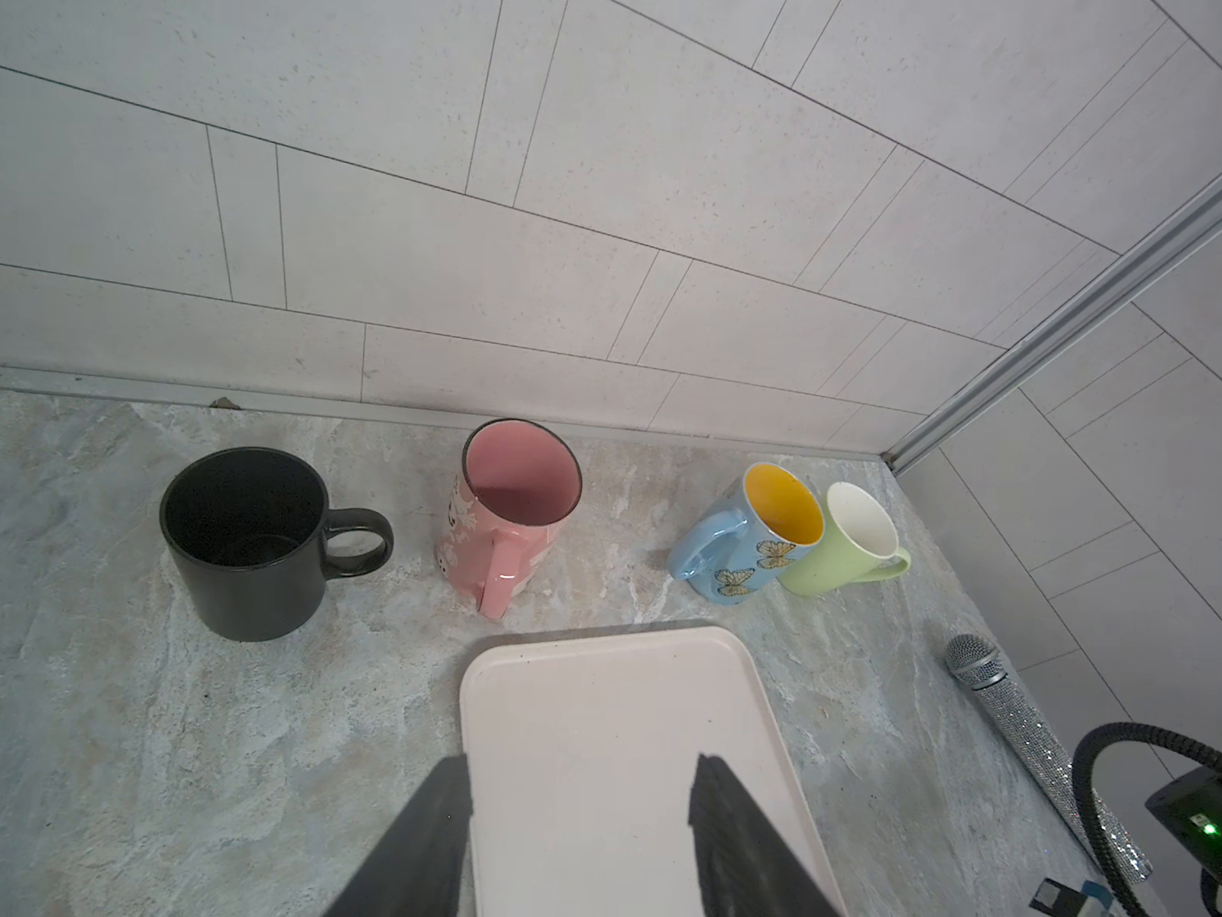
the pink mug seen at 516,491, width
I need it in centimetres.
Answer:
about 7.4 centimetres
Can you estimate how long the pink mug seen at 516,491 is (centimetres)?
Answer:
about 13.1 centimetres
